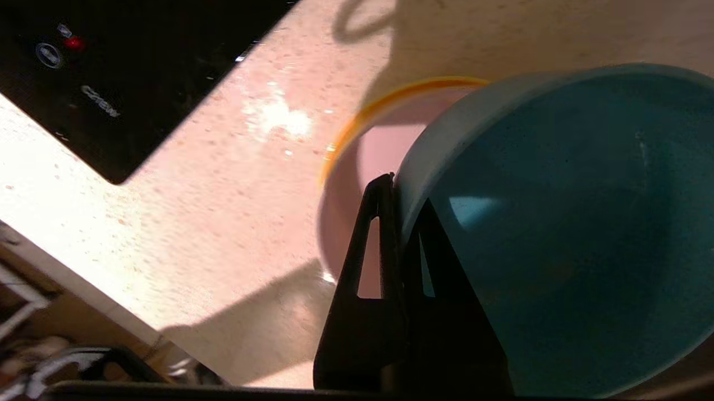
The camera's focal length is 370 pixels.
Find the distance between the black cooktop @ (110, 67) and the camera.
That's 20.3 centimeters.
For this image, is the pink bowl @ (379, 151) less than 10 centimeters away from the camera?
Nope
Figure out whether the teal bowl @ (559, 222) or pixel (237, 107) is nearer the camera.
The teal bowl @ (559, 222) sits closer.
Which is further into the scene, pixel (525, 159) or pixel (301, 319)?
Looks like pixel (301, 319).
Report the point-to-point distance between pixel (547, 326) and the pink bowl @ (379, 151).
Straight line: 12.7 centimeters.
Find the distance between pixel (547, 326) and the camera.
I'd estimate 15.5 centimeters.
